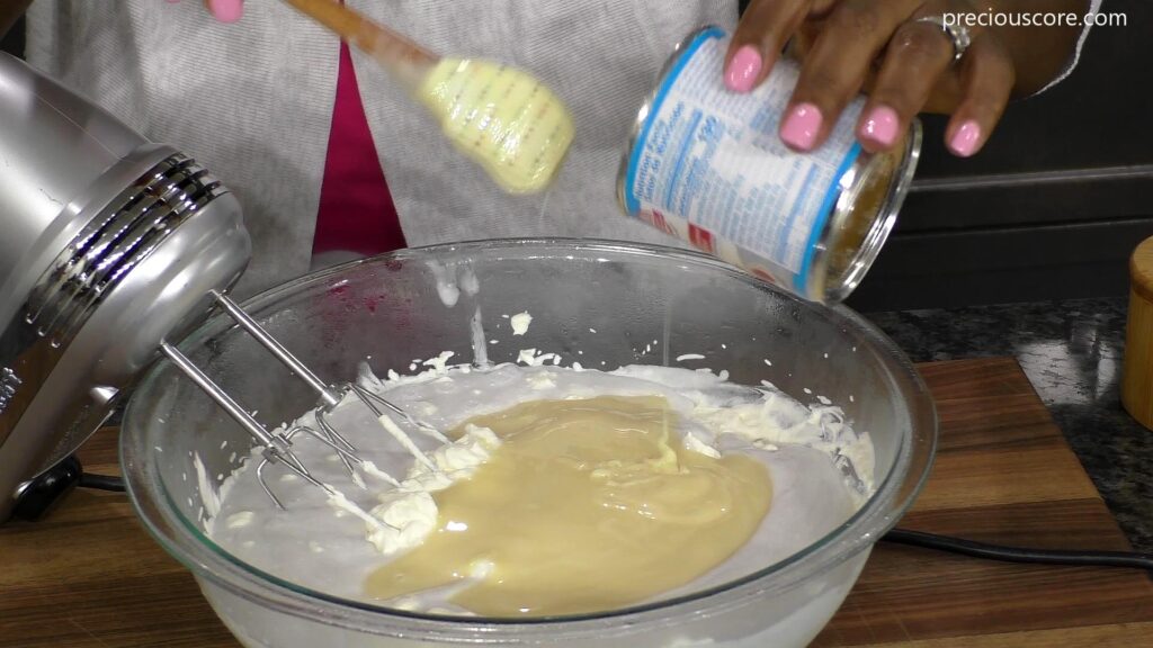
Q: Measure the bowl rim near (575,623) to the condensed milk can near (760,179), straight line. Round it.
A: About 0.16 meters
Q: Could you estimate how far the bowl rim is from the camera? Round it.
A: About 0.53 meters
Q: What's the distance from my viewpoint to the surface at (833,171)? Round it.
A: About 0.58 meters
Q: Which of the condensed milk can and the surface at (1087,542) is the camera farther from?
A: The surface at (1087,542)
Q: please estimate depth for the surface at (740,147)
Round it.
A: About 0.59 meters
